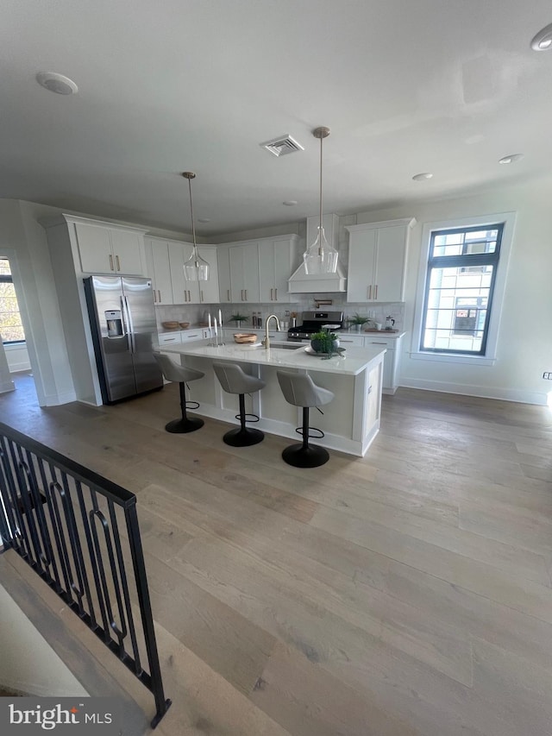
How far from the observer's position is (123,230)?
4.32 metres

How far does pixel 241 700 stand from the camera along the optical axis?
1157mm

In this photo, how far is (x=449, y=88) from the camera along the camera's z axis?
6.10 feet

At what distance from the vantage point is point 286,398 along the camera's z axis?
264cm

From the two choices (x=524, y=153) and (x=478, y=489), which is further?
(x=524, y=153)

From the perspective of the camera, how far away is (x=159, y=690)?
3.59 ft

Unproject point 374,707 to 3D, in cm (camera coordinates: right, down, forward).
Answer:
(38, 131, 113)

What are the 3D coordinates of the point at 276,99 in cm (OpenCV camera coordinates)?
(0, -177, 194)

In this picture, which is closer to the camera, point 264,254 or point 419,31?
point 419,31

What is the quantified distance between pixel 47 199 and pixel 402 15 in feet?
14.0

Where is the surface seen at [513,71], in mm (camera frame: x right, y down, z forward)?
(1388, -1733, 1718)

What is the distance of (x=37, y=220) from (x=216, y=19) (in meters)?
3.85

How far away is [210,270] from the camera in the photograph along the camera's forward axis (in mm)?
6129

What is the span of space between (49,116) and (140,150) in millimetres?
659

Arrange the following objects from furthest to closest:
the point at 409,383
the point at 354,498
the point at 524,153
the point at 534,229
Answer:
the point at 409,383
the point at 534,229
the point at 524,153
the point at 354,498

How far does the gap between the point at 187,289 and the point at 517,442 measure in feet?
18.2

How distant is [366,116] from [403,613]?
124 inches

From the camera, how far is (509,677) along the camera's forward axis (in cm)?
121

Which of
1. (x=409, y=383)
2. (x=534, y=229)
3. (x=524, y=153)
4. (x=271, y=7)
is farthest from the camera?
(x=409, y=383)

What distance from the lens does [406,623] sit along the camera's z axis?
56.2 inches

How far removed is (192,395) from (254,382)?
141 centimetres

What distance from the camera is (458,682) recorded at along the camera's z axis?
120cm

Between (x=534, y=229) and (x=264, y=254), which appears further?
(x=264, y=254)
